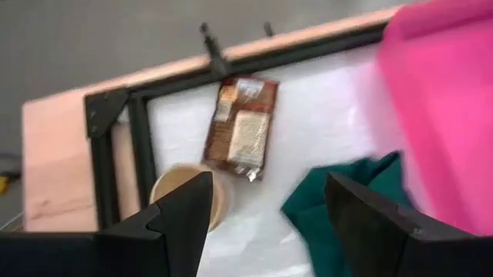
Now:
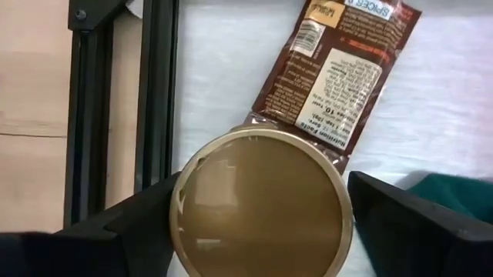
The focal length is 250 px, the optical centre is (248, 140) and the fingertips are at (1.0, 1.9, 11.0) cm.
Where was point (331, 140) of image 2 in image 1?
[251, 162]
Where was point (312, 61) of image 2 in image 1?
[227, 123]
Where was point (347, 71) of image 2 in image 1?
[249, 122]
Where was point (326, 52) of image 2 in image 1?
[235, 115]
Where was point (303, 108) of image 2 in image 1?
[230, 150]
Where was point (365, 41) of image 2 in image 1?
[254, 103]
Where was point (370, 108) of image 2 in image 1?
[268, 138]
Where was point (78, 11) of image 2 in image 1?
[92, 127]
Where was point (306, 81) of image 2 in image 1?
[227, 135]
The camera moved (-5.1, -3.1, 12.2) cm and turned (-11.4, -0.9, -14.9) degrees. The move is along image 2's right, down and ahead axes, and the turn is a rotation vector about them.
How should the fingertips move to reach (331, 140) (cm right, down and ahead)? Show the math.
Match in image 1: (251, 162)
Lens distortion: small
With the camera's turn undone = (251, 162) rotated by (11.4, 0.9, 14.9) degrees = (256, 113)
Parallax in x = 256 - 331 = -75 px
Pixels from centre = 256 - 248 = 8 px
Depth = (focal length * move right - pixels from centre * move ahead) / parallax = (250 * (-5.1) - 8 * 12.2) / (-75) = (-1275 - 97.6) / (-75) = -1372.6 / (-75) = 18.3 cm
Right of the camera = (x - centre x) * depth / focal length = (331 - 248) * 18.3 / 250 = 6.1 cm
Down from the camera = (y - centre y) * depth / focal length = (140 - 140) * 18.3 / 250 = 0.0 cm
From the fingertips = (right, down, depth) - fingertips = (6.1, 0.0, 18.3) - (1.0, 1.9, 11.0) = (5.1, -1.9, 7.3) cm
Between the fingers? no
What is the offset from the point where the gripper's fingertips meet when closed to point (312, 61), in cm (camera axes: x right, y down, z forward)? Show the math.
Match in image 1: (227, 123)
Lens distortion: small
With the camera's turn undone = (227, 123) rotated by (11.4, 0.9, 14.9) degrees = (242, 68)
Parallax in x = 242 - 312 = -70 px
Pixels from centre = 242 - 248 = -6 px
Depth = (focal length * move right - pixels from centre * move ahead) / parallax = (250 * (-5.1) - (-6) * 12.2) / (-70) = (-1275 - (-73.2)) / (-70) = -1201.8 / (-70) = 17.2 cm
Right of the camera = (x - centre x) * depth / focal length = (312 - 248) * 17.2 / 250 = 4.4 cm
Down from the camera = (y - centre y) * depth / focal length = (61 - 140) * 17.2 / 250 = -5.4 cm
From the fingertips = (right, down, depth) - fingertips = (4.4, -5.4, 17.2) - (1.0, 1.9, 11.0) = (3.4, -7.3, 6.2) cm
Between the fingers? no
